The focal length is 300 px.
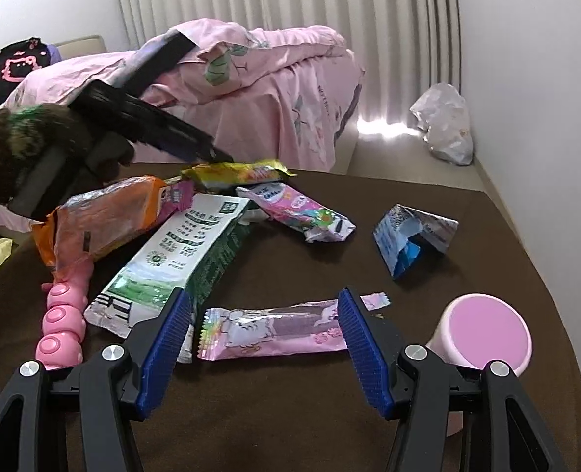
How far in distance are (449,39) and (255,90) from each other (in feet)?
6.228

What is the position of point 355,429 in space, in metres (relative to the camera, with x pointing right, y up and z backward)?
(0.036, -0.103, -0.135)

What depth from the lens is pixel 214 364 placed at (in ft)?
0.550

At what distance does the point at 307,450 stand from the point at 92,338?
0.154 m

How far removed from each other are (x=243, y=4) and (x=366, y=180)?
217.9cm

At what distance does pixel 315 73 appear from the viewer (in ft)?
1.990

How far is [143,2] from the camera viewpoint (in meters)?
1.807

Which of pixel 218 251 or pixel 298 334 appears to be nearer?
pixel 298 334

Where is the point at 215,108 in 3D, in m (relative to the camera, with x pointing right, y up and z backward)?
(-0.107, 0.186, -0.405)

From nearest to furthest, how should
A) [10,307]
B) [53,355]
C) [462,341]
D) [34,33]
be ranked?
[462,341], [53,355], [10,307], [34,33]

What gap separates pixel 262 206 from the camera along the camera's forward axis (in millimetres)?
278

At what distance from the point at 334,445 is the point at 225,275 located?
14.8cm

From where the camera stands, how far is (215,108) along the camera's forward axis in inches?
15.91

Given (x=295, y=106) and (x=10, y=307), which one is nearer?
(x=10, y=307)

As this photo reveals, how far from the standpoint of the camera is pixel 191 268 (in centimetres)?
18.7

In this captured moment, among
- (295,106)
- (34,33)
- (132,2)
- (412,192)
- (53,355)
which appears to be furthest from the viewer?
(132,2)

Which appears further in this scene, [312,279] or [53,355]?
[312,279]

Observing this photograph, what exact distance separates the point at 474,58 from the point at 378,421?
1868 millimetres

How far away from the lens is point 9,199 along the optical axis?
0.538 feet

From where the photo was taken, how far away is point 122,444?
0.143 feet

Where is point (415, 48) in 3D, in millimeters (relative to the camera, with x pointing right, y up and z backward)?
(868, 1223, -1625)

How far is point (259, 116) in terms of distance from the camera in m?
0.424

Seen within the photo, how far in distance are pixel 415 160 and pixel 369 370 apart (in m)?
1.679
